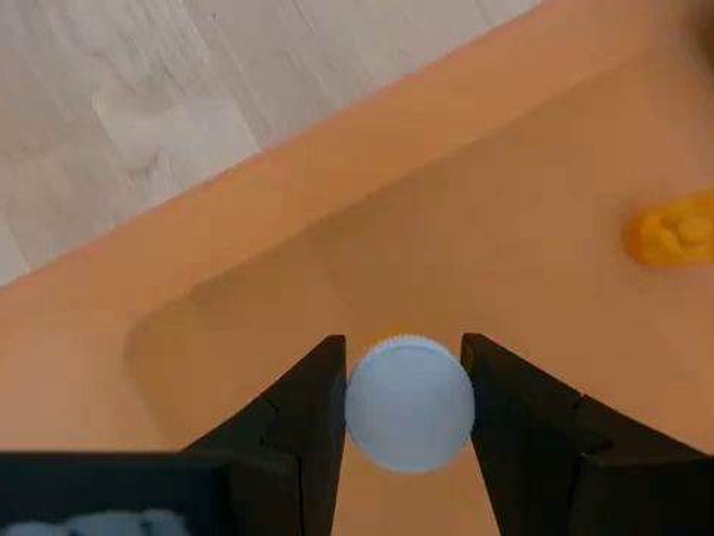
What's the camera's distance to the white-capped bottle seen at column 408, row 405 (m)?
0.096 metres
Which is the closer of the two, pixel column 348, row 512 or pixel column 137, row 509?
Pixel column 137, row 509
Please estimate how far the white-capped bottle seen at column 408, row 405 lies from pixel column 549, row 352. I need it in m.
0.091 metres
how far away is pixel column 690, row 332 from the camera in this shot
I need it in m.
0.167 metres
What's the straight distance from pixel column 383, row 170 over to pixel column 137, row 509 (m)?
0.148 metres
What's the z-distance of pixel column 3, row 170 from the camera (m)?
0.173 metres
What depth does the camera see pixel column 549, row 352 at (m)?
0.168 metres
